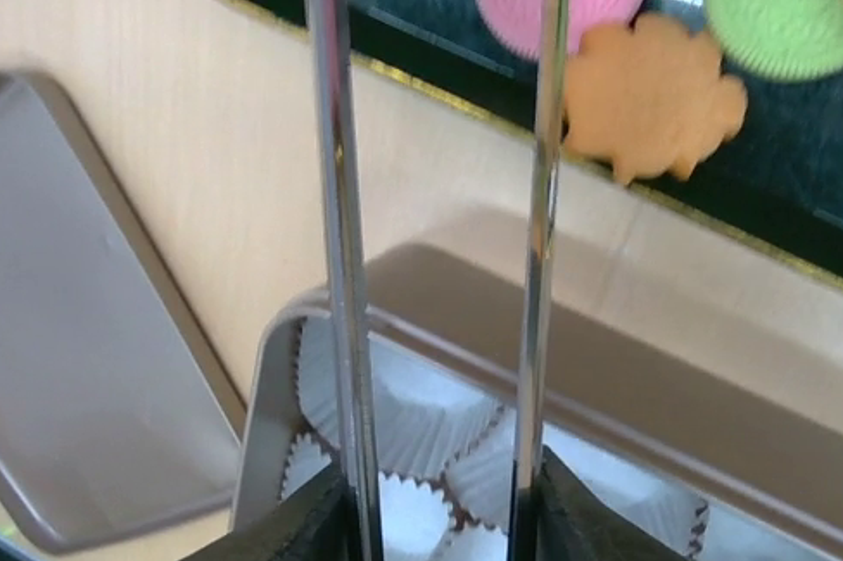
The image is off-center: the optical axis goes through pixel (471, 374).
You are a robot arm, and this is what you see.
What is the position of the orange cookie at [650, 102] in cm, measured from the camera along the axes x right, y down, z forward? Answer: (3.9, -6.0, 14.9)
